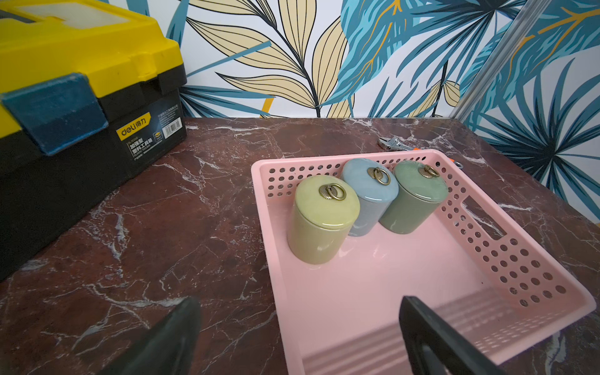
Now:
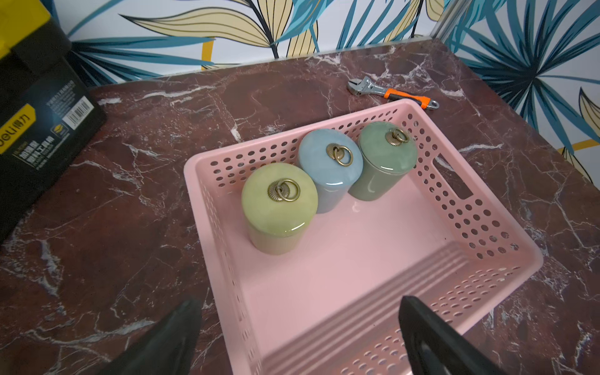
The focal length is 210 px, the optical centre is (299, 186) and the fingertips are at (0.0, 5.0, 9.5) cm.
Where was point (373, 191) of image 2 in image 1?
[406, 222]
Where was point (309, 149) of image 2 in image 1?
[352, 171]
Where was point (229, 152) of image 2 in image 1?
[286, 163]
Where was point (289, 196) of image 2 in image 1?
[337, 196]
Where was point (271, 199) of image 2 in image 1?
[321, 196]
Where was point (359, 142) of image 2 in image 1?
[394, 173]
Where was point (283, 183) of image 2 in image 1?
[332, 186]
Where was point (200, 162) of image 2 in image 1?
[263, 166]
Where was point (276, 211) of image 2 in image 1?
[325, 205]
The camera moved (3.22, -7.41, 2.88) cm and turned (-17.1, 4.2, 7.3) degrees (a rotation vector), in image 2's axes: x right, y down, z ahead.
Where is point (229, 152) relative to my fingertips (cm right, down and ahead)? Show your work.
Same point in image 1: (286, 163)
Lens distortion: small
Without the rotation = (286, 163) rotated by (17.1, -4.2, -7.3) degrees = (261, 98)
Parallax in y = 98 - 152 = -54 px
Pixels from centre = 98 - 186 = -88 px
Depth = (focal length × move down - pixels from centre × move ahead) / parallax = (210 × (-7.41) - (-88) × 2.88) / (-54) = (-1556.1 - (-253.44)) / (-54) = -1302.66 / (-54) = 24.1 cm
Right of the camera ≈ -8.0 cm
Down from the camera ≈ -3.7 cm
From the fingertips = (right, down, depth) - fingertips = (-8.0, -3.7, 24.1) - (0.0, 5.0, 9.5) = (-8.0, -8.7, 14.6) cm
Would closing now pinch that exact spot? no
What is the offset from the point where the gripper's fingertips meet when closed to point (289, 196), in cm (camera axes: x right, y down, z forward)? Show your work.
Same point in image 1: (337, 196)
Lens distortion: small
Without the rotation = (337, 196) rotated by (17.1, -4.2, -7.3) degrees = (319, 128)
Parallax in y = 128 - 196 = -68 px
Pixels from centre = 128 - 186 = -58 px
Depth = (focal length × move down - pixels from centre × move ahead) / parallax = (210 × (-7.41) - (-58) × 2.88) / (-68) = (-1556.1 - (-167.04)) / (-68) = -1389.06 / (-68) = 20.4 cm
Right of the camera = (x - centre x) × depth / focal length = (289 - 299) × 20.4 / 210 = -1.0 cm
Down from the camera = (y - centre y) × depth / focal length = (196 - 186) × 20.4 / 210 = 1.0 cm
From the fingertips = (right, down, depth) - fingertips = (-1.0, 1.0, 20.4) - (0.0, 5.0, 9.5) = (-1.0, -4.0, 10.9) cm
Would closing now pinch that exact spot? no
